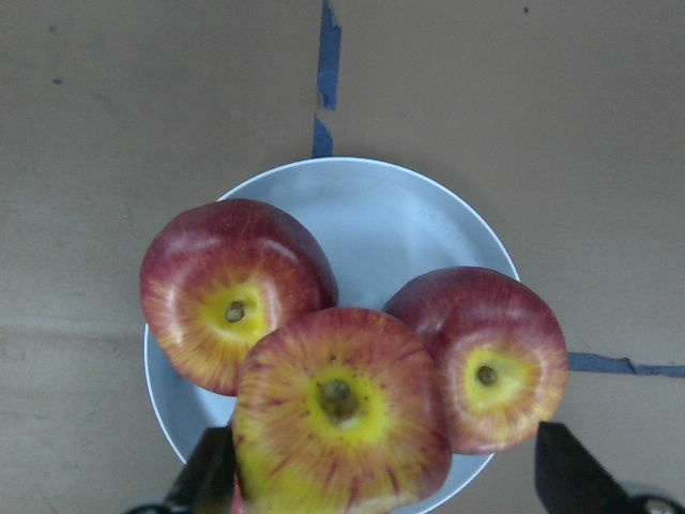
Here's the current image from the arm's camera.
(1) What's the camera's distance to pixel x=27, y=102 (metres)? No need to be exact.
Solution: About 0.23 metres.
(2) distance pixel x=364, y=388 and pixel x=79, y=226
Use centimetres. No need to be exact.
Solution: About 18 centimetres.
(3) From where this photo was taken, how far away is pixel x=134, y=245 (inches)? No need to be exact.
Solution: It's about 10 inches away.
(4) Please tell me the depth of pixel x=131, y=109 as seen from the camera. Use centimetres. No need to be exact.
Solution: About 24 centimetres from the camera.
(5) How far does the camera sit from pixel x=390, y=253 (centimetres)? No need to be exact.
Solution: That's 25 centimetres.
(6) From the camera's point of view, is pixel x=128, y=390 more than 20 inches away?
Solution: no
